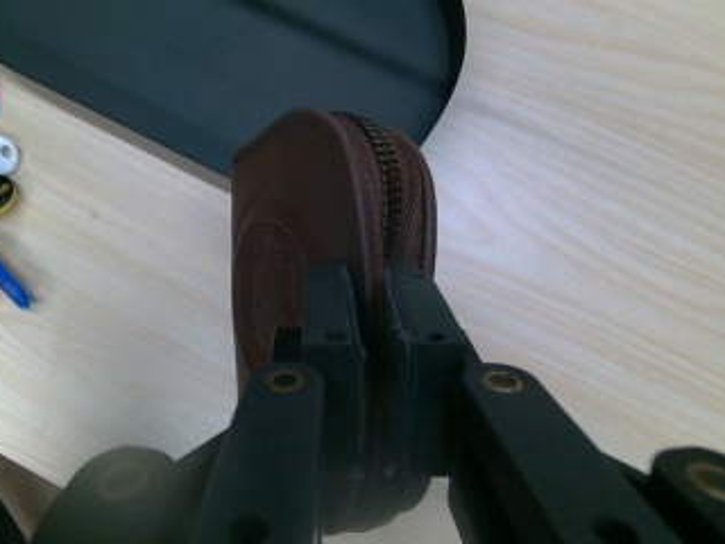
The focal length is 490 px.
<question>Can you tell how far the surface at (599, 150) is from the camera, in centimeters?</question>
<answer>27.3</answer>
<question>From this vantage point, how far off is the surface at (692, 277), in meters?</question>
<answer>0.278</answer>
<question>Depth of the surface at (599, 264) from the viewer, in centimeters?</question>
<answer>27.6</answer>
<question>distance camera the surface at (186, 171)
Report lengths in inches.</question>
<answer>10.4</answer>
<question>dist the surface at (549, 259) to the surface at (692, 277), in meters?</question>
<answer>0.076</answer>
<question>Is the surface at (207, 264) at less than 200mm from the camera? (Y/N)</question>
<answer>N</answer>
